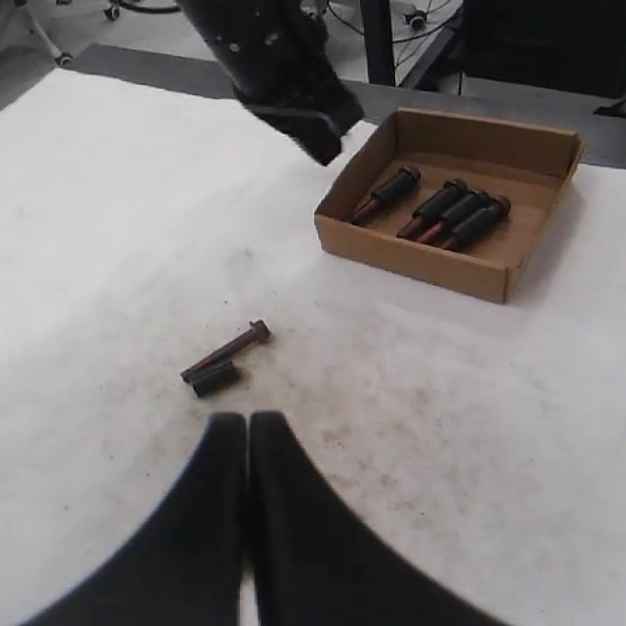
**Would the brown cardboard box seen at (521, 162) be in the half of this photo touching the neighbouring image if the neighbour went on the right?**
yes

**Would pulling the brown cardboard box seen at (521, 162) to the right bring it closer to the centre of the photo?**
no

